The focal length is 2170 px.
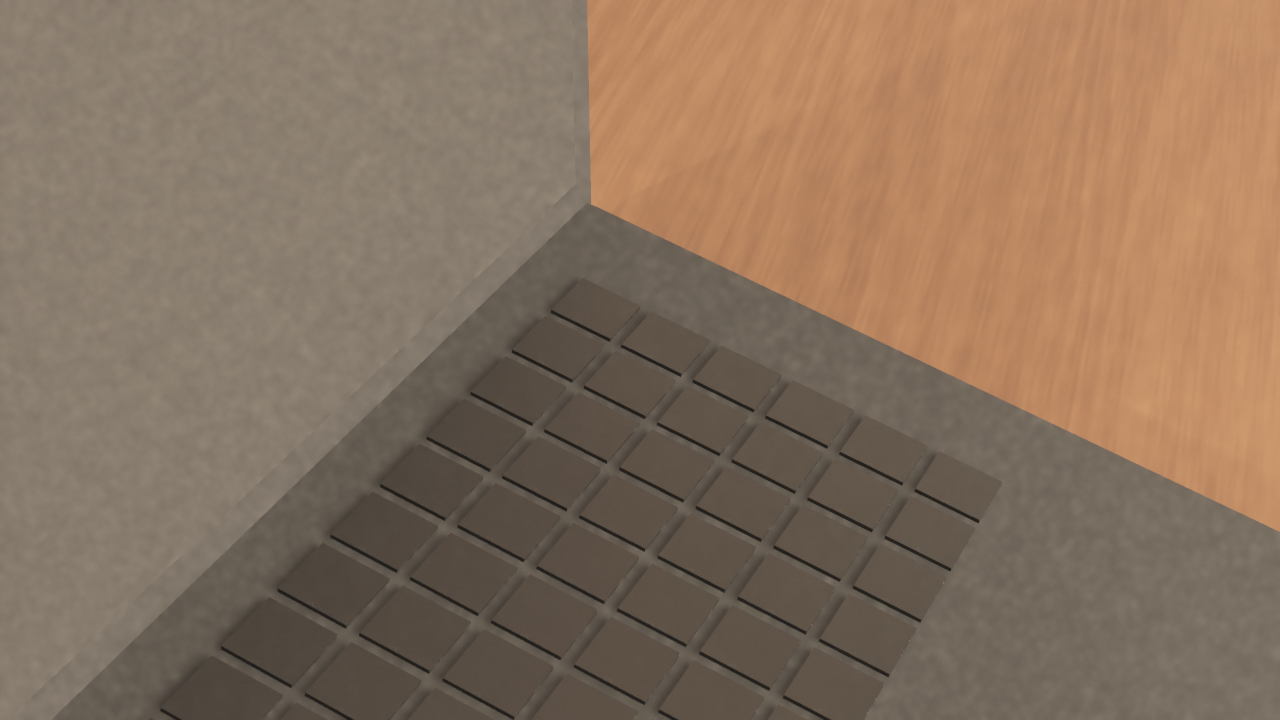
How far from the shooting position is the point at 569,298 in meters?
0.516

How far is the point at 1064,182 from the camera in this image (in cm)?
62.8

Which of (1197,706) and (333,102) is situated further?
(1197,706)

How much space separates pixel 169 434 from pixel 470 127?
0.114 metres

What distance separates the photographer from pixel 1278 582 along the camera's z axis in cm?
49.3

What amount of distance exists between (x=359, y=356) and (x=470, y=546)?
0.159 ft

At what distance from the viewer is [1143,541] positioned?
1.619 ft

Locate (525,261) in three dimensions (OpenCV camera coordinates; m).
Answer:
(-0.028, -0.024, 0.525)

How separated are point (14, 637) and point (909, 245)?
289mm

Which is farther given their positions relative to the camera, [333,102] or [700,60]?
[700,60]

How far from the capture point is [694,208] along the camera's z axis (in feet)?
1.897

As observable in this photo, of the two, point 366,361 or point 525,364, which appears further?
point 525,364

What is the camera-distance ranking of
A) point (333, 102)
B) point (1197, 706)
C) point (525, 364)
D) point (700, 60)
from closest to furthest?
point (333, 102), point (1197, 706), point (525, 364), point (700, 60)

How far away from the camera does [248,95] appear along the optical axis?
39.9 centimetres

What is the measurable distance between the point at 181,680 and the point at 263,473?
5.0 centimetres

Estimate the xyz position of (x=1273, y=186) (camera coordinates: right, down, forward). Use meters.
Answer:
(0.190, -0.052, 0.651)

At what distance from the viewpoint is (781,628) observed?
448mm

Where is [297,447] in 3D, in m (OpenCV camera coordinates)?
(-0.071, 0.018, 0.447)

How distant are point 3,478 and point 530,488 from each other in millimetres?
131

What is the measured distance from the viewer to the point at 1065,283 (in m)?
0.588

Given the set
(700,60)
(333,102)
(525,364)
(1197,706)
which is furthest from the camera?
(700,60)

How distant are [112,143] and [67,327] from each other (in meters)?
0.032

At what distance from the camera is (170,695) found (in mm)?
401
